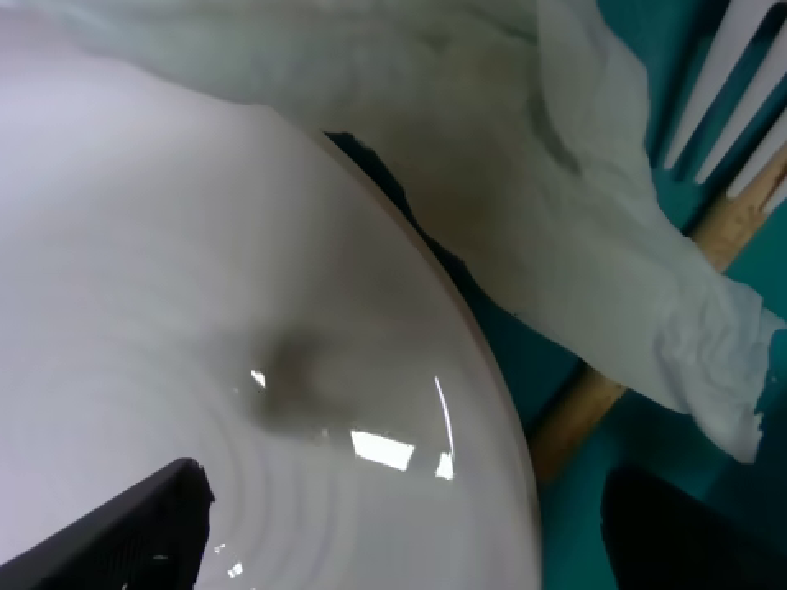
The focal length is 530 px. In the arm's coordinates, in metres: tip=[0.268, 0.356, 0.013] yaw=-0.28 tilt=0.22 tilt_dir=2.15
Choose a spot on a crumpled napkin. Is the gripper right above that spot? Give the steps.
Crumpled napkin: at (607, 313)
Going straight down, the gripper lands at: (410, 463)
Gap right in the image ≈ 0.031 m
Gap up in the image ≈ 0.035 m
Image right, in the arm's axes = (cos(yaw), sin(yaw)) = (cos(-0.28), sin(-0.28)) = (0.961, -0.276)
Image up, in the arm's axes = (-sin(yaw), cos(yaw)) = (0.276, 0.961)
Move = gap right × image right + gap up × image up = 0.031 × (0.961, -0.276) + 0.035 × (0.276, 0.961) = (0.039, 0.025) m
Target = tip + move = (0.268, 0.356) + (0.039, 0.025) = (0.307, 0.381) m
Length of the move = √(0.039² + 0.025²) = 0.046 m
Lined up (within 0.02 m)? 0.046 ≥ 0.02, so no
